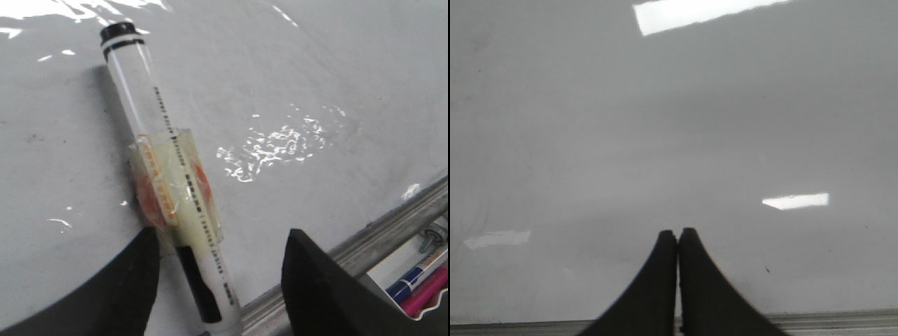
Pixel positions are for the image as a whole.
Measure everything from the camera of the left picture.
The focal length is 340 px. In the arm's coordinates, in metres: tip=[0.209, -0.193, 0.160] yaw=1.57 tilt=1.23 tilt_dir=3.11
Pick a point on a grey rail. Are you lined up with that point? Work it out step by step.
Grey rail: at (392, 220)
Spot straight below the gripper: (215, 285)
Error right in the image ≈ 0.116 m
Error up in the image ≈ 0.073 m
Image right, in the arm's axes = (cos(yaw), sin(yaw)) = (cos(1.57), sin(1.57)) = (0.001, 1.000)
Image up, in the arm's axes = (-sin(yaw), cos(yaw)) = (-1.000, 0.001)
Move = error right · image right + error up · image up = 0.116 · (0.001, 1.000) + 0.073 · (-1.000, 0.001) = (-0.073, 0.116) m
New position = tip + move = (0.209, -0.193) + (-0.073, 0.116) = (0.136, -0.077) m
Length of the move = √((-0.073)² + 0.116²) = 0.137 m
Lined up (within 0.02 m)? 0.137 ≥ 0.02, so no
